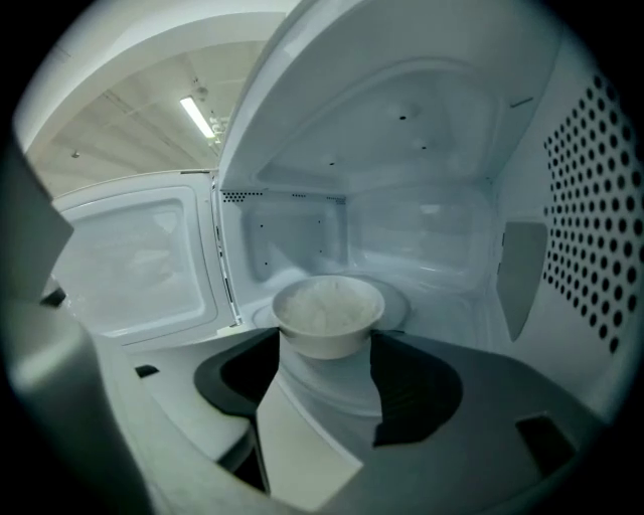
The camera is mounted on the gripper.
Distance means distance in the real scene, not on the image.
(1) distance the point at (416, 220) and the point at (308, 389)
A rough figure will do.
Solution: 0.28m
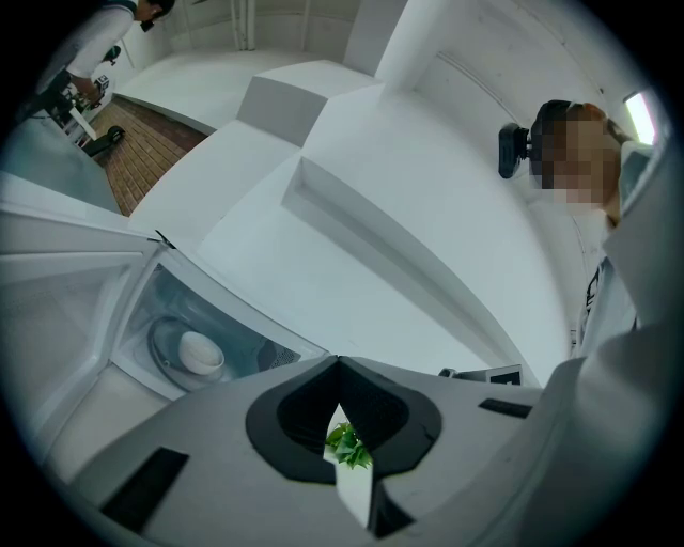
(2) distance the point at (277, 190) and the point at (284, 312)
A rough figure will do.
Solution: 0.44m
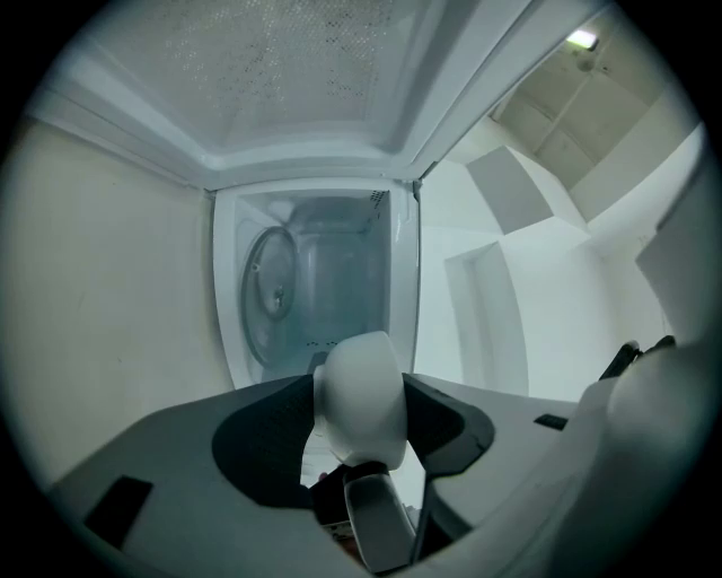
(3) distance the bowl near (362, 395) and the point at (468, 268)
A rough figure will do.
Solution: 0.70m
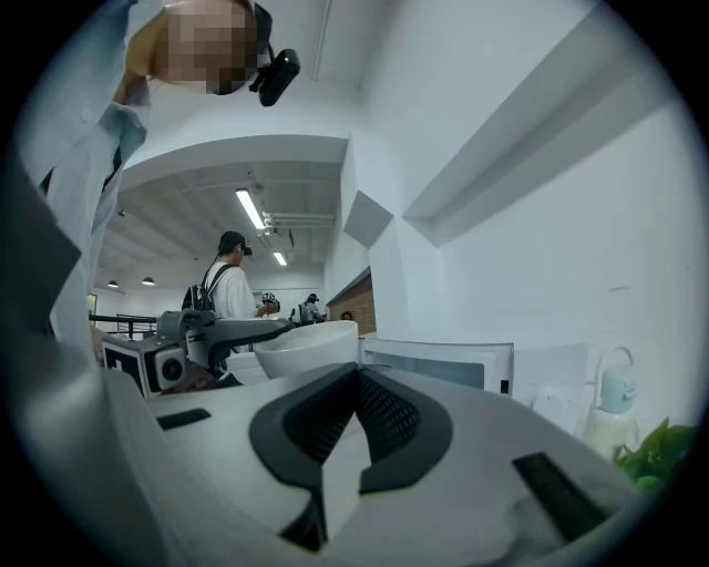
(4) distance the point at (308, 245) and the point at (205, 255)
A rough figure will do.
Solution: 3.11m
